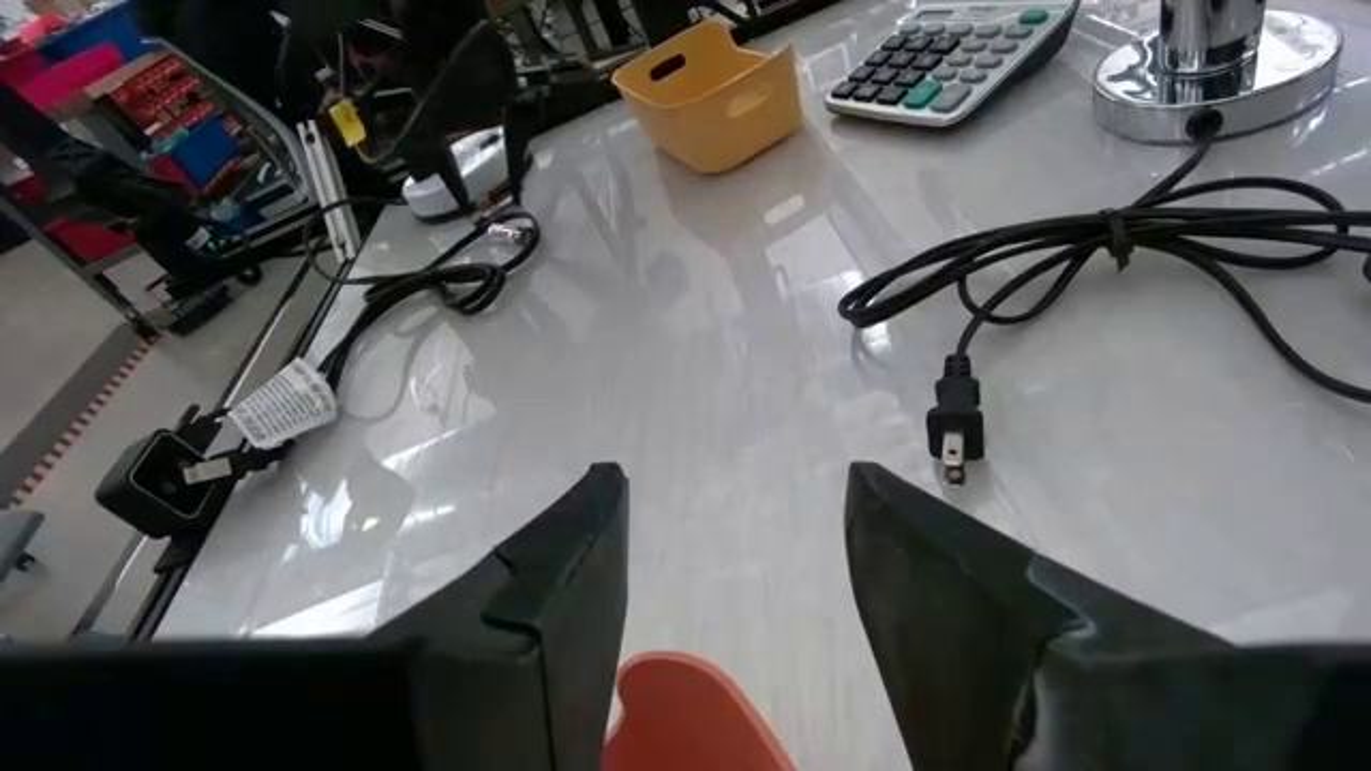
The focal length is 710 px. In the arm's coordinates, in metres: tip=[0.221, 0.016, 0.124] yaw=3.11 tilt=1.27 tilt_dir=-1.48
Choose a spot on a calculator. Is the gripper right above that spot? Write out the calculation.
Calculator: pixel (965, 46)
Spot straight below the gripper: below the picture
Error right in the picture ≈ 0.146 m
Error up in the picture ≈ 0.415 m
Picture right, in the arm's axes = (cos(yaw), sin(yaw)) = (cos(3.11), sin(3.11)) = (-1.000, 0.032)
Picture up, in the arm's axes = (-sin(yaw), cos(yaw)) = (-0.032, -1.000)
Move = error right * picture right + error up * picture up = 0.146 * (-1.000, 0.032) + 0.415 * (-0.032, -1.000) = (-0.159, -0.410) m
Target = tip + move = (0.221, 0.016) + (-0.159, -0.410) = (0.062, -0.394) m
Length of the move = sqrt((-0.159)^2 + (-0.410)^2) = 0.440 m
Lined up (within 0.02 m)? 0.440 >= 0.02, so no
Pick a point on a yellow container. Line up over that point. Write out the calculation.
Yellow container: pixel (731, 99)
Spot straight below the gripper: below the picture
Error right in the picture ≈ -0.005 m
Error up in the picture ≈ 0.405 m
Picture right, in the arm's axes = (cos(yaw), sin(yaw)) = (cos(3.11), sin(3.11)) = (-1.000, 0.032)
Picture up, in the arm's axes = (-sin(yaw), cos(yaw)) = (-0.032, -1.000)
Move = error right * picture right + error up * picture up = -0.005 * (-1.000, 0.032) + 0.405 * (-0.032, -1.000) = (-0.008, -0.405) m
Target = tip + move = (0.221, 0.016) + (-0.008, -0.405) = (0.213, -0.389) m
Length of the move = sqrt((-0.008)^2 + (-0.405)^2) = 0.405 m
Lined up already (within 0.02 m)? 0.405 >= 0.02, so no
